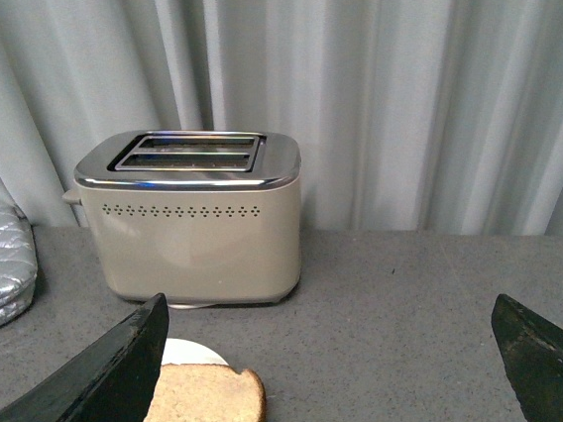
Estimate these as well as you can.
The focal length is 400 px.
As for the spot at pixel [60, 69] and the spot at pixel [530, 322], the farther away is the spot at pixel [60, 69].
The distance from the camera to the spot at pixel [337, 296] is 51.8 centimeters.
Of the two, the spot at pixel [226, 41] and the spot at pixel [483, 405], the one nearest the camera is the spot at pixel [483, 405].
The distance from the spot at pixel [530, 322] to the spot at pixel [303, 37] is 52.2 centimeters.
Looking through the camera, the spot at pixel [303, 37] is about 53.5 centimeters away.
